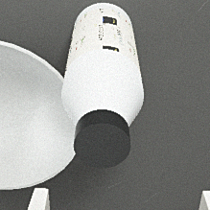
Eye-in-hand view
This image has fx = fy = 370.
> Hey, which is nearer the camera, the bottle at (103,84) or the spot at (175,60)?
The bottle at (103,84) is closest.
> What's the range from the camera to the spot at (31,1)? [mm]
Around 317 millimetres.
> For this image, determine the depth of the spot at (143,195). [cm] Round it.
The spot at (143,195) sits about 44 centimetres away.
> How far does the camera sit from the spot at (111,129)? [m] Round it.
It's 0.19 metres away.
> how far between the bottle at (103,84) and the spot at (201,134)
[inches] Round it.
Around 8 inches.
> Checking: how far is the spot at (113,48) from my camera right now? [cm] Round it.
The depth is 24 centimetres.
